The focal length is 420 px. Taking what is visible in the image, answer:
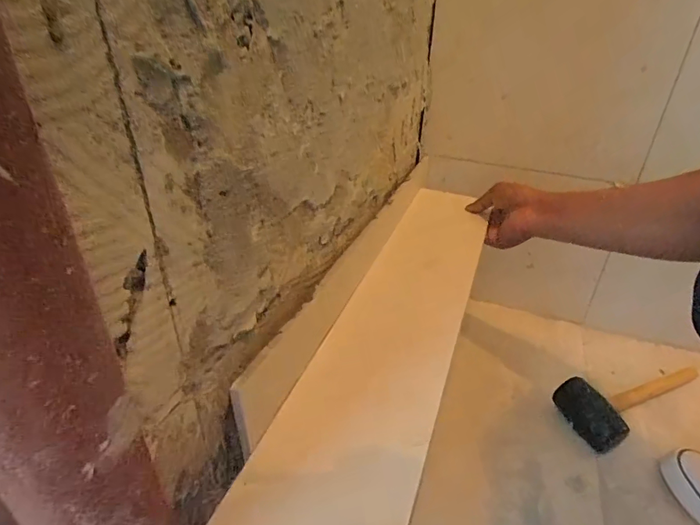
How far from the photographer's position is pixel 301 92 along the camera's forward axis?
0.33m

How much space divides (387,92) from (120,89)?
39.1cm

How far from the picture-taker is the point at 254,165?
0.29 m

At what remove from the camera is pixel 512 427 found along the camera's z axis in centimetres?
59.0

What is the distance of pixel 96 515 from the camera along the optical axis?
19.5cm

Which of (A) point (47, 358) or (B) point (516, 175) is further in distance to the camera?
(B) point (516, 175)

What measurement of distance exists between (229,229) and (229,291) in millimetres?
45

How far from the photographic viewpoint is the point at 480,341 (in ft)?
2.39

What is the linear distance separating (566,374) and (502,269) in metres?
0.22

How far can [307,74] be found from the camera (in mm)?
334

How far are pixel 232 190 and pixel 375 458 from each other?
0.745ft

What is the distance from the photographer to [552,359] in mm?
705

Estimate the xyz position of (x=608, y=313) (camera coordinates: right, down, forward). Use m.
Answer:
(0.478, 0.095, 0.741)

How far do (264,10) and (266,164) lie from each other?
3.81 inches

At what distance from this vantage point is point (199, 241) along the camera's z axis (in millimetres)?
261

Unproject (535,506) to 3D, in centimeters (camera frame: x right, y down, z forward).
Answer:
(23.0, 30.1, 50.1)

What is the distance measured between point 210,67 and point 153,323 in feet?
0.47

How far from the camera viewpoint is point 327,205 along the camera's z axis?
1.403ft

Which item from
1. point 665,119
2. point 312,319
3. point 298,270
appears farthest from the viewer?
point 665,119

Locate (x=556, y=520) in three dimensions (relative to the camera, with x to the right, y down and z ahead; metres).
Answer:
(0.250, 0.311, 0.490)

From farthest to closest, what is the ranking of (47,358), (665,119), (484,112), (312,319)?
1. (484,112)
2. (665,119)
3. (312,319)
4. (47,358)

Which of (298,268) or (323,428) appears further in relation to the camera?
(298,268)

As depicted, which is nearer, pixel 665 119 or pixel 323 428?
pixel 323 428
